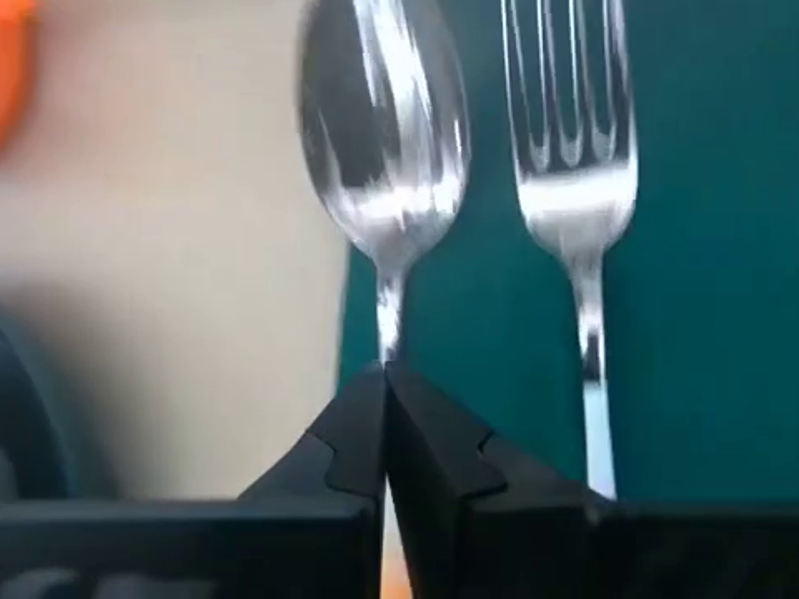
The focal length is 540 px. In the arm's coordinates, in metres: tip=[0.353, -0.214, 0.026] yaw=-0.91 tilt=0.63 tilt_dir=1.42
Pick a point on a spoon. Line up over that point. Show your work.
Spoon: pixel (383, 123)
Where the gripper would land: (439, 381)
Offset right in the picture ≈ -0.004 m
Offset up in the picture ≈ 0.057 m
Picture right, in the arm's axes = (cos(yaw), sin(yaw)) = (cos(-0.91), sin(-0.91)) = (0.614, -0.790)
Picture up, in the arm's axes = (-sin(yaw), cos(yaw)) = (0.790, 0.614)
Move = offset right × picture right + offset up × picture up = -0.004 × (0.614, -0.790) + 0.057 × (0.790, 0.614) = (0.043, 0.038) m
Target = tip + move = (0.353, -0.214) + (0.043, 0.038) = (0.396, -0.176) m
Distance to move = √(0.043² + 0.038²) = 0.057 m
Lined up before the move (within 0.02 m)? 0.057 ≥ 0.02, so no
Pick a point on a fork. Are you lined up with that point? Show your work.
Fork: pixel (576, 135)
Where the gripper would land: (439, 381)
Offset right in the picture ≈ 0.035 m
Offset up in the picture ≈ 0.054 m
Picture right, in the arm's axes = (cos(yaw), sin(yaw)) = (cos(-0.91), sin(-0.91)) = (0.614, -0.790)
Picture up, in the arm's axes = (-sin(yaw), cos(yaw)) = (0.790, 0.614)
Move = offset right × picture right + offset up × picture up = 0.035 × (0.614, -0.790) + 0.054 × (0.790, 0.614) = (0.064, 0.006) m
Target = tip + move = (0.353, -0.214) + (0.064, 0.006) = (0.417, -0.208) m
Distance to move = √(0.064² + 0.006²) = 0.064 m
Lined up (within 0.02 m)? 0.064 ≥ 0.02, so no
